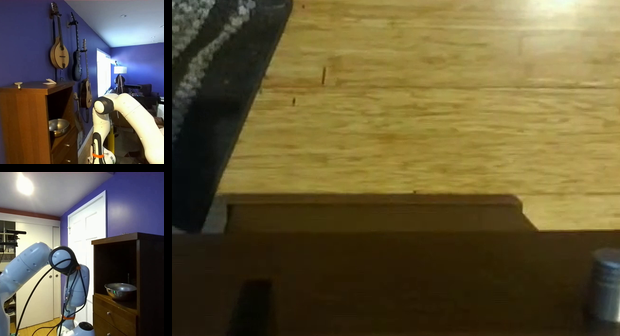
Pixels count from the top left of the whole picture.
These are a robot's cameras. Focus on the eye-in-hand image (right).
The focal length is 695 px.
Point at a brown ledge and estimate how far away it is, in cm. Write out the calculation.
Position in the image: (374, 216)
Opposite edges: (226, 214), (524, 212)
Apparent span = √((524 - 226)² + (214 - 212)²) = 298 px
True span ≈ 35.2 cm
Depth = focal length × true span / apparent span = 695 × 35.2 / 298 = 82.1 cm
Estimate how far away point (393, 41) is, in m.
0.81
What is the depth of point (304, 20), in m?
0.80
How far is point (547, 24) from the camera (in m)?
0.81
